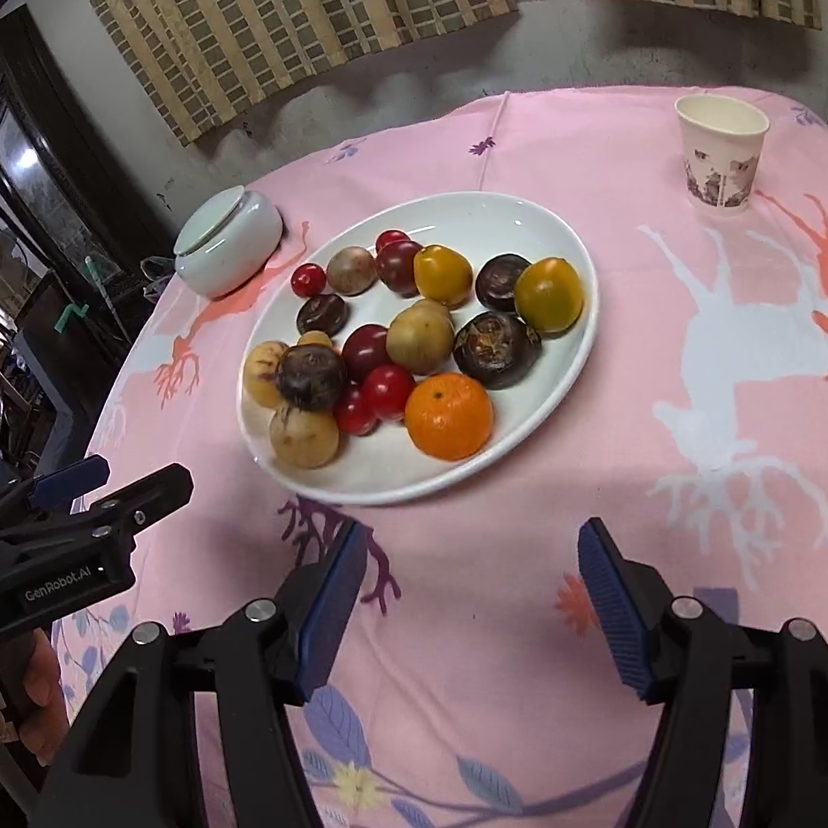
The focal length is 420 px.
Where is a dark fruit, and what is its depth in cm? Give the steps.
Position in the image: (497, 348)
Endpoints: (463, 326), (527, 371)
Size in the image = √((527 − 463)² + (371 − 326)²) = 78 px
Actual size ≈ 4.4 cm
Depth = focal length × actual size ÷ size in the image = 420 × 4.4 ÷ 78 = 23.7 cm
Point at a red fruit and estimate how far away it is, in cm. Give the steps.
Position in the image: (387, 389)
Endpoints: (376, 415), (396, 365)
Size in the image = √((396 − 376)² + (415 − 365)²) = 54 px
Actual size ≈ 2.9 cm
Depth = focal length × actual size ÷ size in the image = 420 × 2.9 ÷ 54 = 22.6 cm
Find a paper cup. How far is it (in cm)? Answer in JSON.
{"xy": [717, 185], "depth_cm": 23.5}
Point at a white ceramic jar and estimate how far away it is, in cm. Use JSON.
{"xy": [231, 234], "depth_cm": 35.4}
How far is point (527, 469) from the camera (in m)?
0.219
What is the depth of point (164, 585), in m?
0.250
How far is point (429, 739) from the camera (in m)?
0.166
